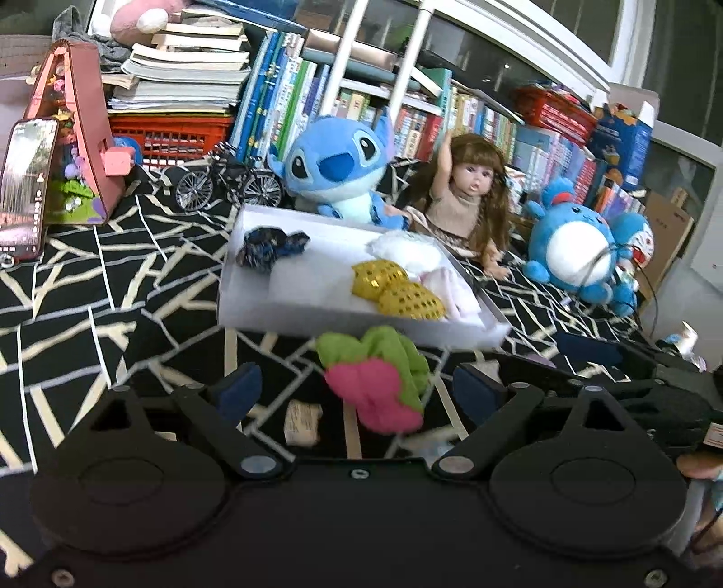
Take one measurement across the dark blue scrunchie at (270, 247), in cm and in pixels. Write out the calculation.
Real size ~ 5.5 cm
Edges: (242, 246), (298, 255)
Apparent size = sqrt((298 - 242)**2 + (255 - 246)**2) = 57 px
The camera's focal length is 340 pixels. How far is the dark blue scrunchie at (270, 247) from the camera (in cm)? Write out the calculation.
Distance = focal length * real size / apparent size = 340 * 5.5 / 57 = 32.8 cm
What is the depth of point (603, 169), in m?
0.713
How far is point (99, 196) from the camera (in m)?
0.329
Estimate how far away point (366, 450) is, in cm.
21.2
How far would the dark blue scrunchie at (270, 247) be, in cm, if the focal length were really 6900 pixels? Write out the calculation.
Distance = focal length * real size / apparent size = 6900 * 5.5 / 57 = 665.8 cm
